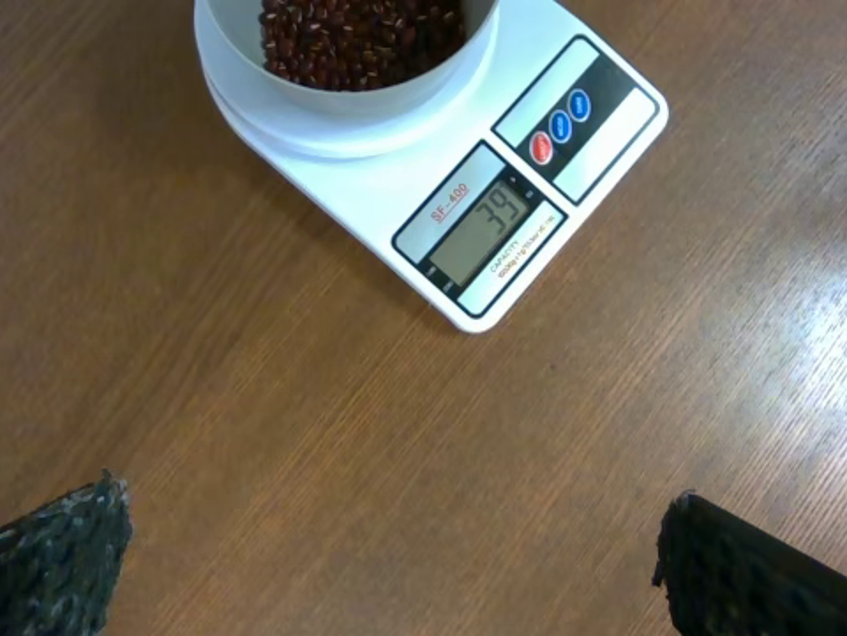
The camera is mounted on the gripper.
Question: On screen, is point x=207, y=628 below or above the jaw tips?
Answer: below

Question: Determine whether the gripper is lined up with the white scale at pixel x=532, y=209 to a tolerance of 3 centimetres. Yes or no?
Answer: no

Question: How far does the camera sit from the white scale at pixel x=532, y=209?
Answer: 27.4 centimetres

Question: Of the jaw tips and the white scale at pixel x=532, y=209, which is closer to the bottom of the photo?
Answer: the jaw tips

